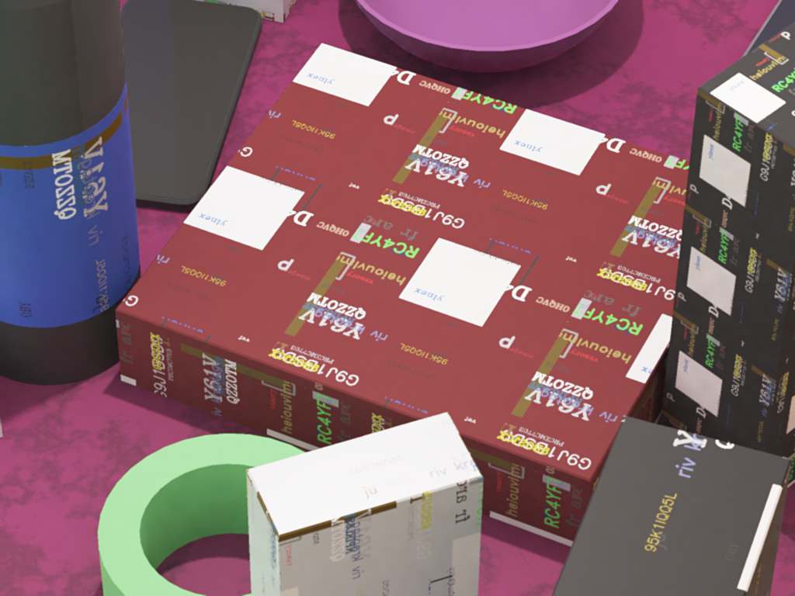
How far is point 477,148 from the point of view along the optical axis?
143.2cm

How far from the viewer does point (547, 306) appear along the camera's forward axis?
1.355m

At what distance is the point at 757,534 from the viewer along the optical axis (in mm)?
1093

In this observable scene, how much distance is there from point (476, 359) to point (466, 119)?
0.166 meters

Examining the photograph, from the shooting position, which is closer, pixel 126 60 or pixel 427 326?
pixel 427 326

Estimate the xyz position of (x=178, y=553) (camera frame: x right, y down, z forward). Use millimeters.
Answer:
(-100, 116, 1312)

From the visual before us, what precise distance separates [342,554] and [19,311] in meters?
0.290

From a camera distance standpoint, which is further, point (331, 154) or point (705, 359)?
point (331, 154)

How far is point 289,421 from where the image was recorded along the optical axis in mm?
1348

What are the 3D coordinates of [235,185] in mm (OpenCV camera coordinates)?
(-79, -55, 1411)

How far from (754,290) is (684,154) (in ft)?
0.879

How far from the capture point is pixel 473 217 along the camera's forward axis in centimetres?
139.7

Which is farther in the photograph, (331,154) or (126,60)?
(126,60)

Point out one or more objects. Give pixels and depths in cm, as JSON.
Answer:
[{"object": "phone", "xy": [182, 92], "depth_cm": 152.2}]

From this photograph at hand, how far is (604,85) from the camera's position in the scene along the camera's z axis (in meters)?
1.541

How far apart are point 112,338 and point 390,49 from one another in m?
0.271

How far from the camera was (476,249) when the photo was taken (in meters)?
1.381

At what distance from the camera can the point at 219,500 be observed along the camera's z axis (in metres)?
1.304
